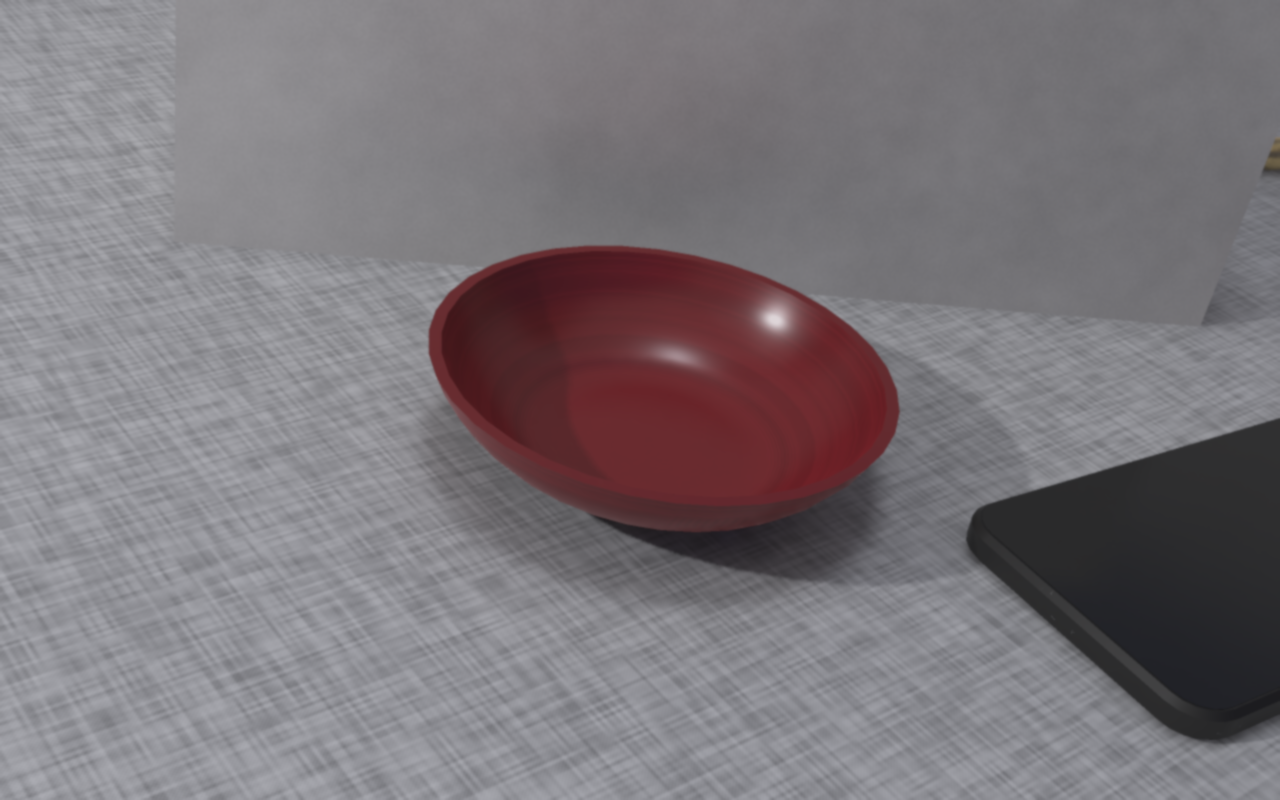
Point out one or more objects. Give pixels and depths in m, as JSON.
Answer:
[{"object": "bowl", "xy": [661, 386], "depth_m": 0.411}]

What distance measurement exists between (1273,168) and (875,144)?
23.5 cm

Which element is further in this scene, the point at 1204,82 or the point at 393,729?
the point at 1204,82

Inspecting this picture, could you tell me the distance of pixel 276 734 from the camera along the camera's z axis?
0.298m

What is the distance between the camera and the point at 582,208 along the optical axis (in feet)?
1.474

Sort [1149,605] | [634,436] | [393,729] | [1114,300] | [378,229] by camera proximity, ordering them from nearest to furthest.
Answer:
1. [393,729]
2. [1149,605]
3. [634,436]
4. [378,229]
5. [1114,300]

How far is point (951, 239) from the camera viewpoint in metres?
0.468

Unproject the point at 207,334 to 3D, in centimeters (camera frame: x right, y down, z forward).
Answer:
(-10.7, -1.6, 40.5)

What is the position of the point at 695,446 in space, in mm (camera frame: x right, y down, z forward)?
(13, 11, 391)

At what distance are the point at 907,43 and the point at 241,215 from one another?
0.600ft

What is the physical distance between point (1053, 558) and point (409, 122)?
197 mm

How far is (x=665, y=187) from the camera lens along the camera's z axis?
0.449 m

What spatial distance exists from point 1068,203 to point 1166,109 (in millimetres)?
36

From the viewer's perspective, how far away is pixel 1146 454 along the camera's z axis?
1.407 feet

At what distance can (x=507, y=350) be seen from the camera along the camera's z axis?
1.311 ft

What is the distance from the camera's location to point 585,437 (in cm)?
38.7

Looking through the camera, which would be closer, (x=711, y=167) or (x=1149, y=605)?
(x=1149, y=605)

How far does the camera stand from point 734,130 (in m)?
0.441
